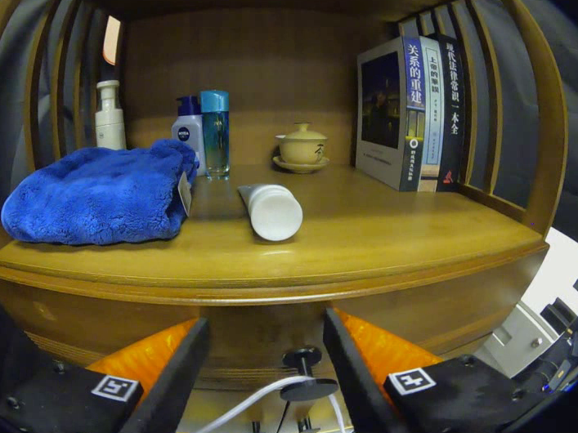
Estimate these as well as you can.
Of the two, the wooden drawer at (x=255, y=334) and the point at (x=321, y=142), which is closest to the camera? The wooden drawer at (x=255, y=334).
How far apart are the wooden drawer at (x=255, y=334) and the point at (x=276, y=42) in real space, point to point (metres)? 0.515 meters.
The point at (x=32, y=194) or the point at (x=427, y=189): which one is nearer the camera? The point at (x=32, y=194).
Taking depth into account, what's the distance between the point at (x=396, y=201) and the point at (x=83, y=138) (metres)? 0.430 meters.
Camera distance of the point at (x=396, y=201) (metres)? 0.297 meters.
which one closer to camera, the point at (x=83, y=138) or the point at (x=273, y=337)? The point at (x=273, y=337).
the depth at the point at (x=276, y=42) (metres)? 0.395 meters.
